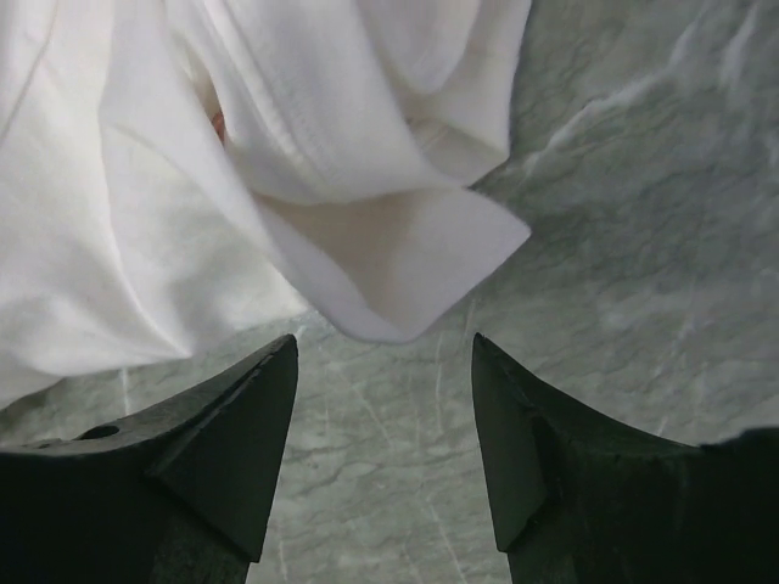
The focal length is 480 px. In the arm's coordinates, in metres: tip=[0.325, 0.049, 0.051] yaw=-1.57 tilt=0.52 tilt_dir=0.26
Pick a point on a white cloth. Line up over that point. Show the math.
White cloth: at (155, 240)
Going straight down, the gripper lands at: (402, 298)
Offset right in the image ≈ -0.068 m
Offset up in the image ≈ 0.034 m
Image right, in the arm's axes = (cos(yaw), sin(yaw)) = (cos(-1.57), sin(-1.57)) = (0.001, -1.000)
Image up, in the arm's axes = (-sin(yaw), cos(yaw)) = (1.000, 0.001)
Move = offset right * image right + offset up * image up = -0.068 * (0.001, -1.000) + 0.034 * (1.000, 0.001) = (0.034, 0.068) m
New position = tip + move = (0.325, 0.049) + (0.034, 0.068) = (0.359, 0.117) m
Distance to move = sqrt(0.034^2 + 0.068^2) = 0.076 m
Lined up before moving (within 0.02 m)? 0.076 >= 0.02, so no
